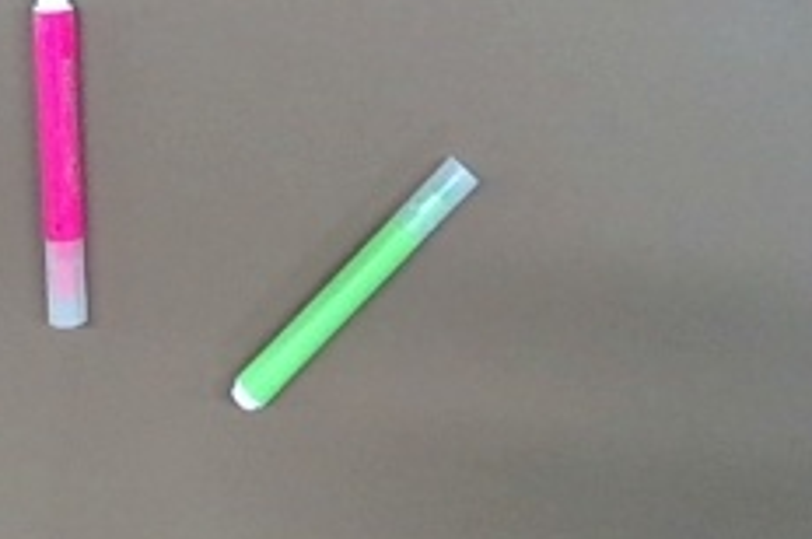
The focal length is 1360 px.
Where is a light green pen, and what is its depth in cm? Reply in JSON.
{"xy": [376, 264], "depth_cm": 54.5}
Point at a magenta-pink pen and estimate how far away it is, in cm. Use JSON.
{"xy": [54, 36], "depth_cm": 52.4}
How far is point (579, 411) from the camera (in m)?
0.566
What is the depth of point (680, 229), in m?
0.552
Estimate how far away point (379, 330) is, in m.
0.559
